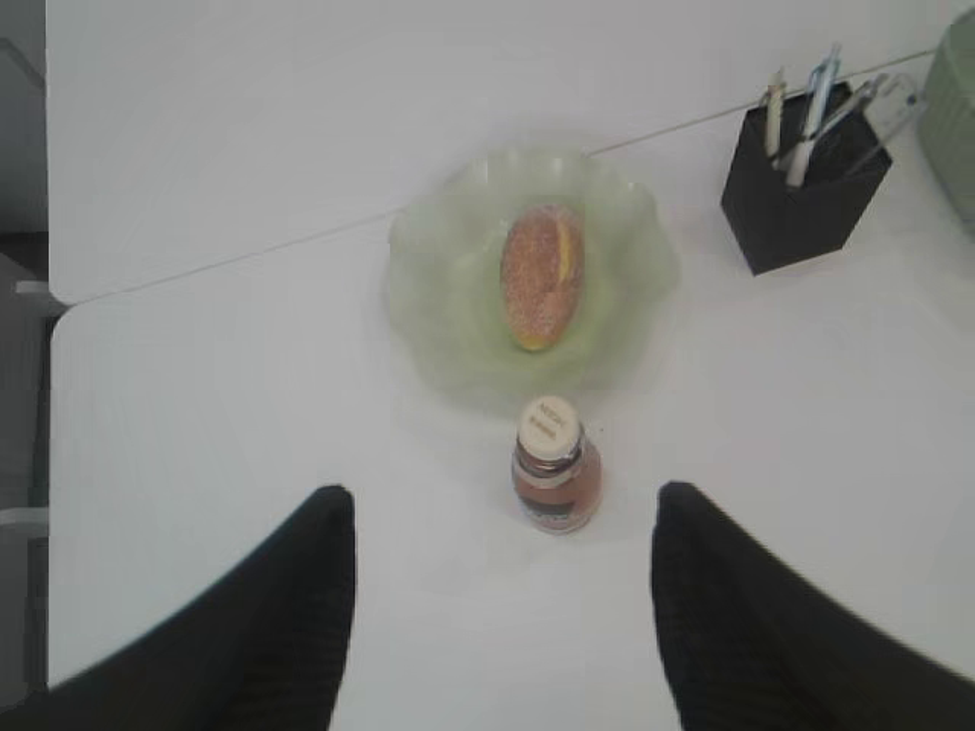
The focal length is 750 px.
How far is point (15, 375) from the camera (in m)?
1.388
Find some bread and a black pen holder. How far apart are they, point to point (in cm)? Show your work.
Bread: pixel (541, 277), depth ≈ 53.9 cm
Black pen holder: pixel (800, 200), depth ≈ 49.2 cm
Gap in the image plane ≈ 17.2 cm
Depth gap = 53.9 − 49.2 = 4.7 cm
Straight-line distance = √(gap in the image plane² + depth gap²) = √(17.2² + 4.7²) = 17.8 cm
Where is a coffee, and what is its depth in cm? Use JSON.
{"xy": [556, 471], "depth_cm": 41.3}
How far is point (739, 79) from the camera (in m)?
0.656
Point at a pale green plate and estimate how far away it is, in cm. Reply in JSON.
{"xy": [434, 273], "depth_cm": 59.5}
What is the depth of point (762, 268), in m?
0.575
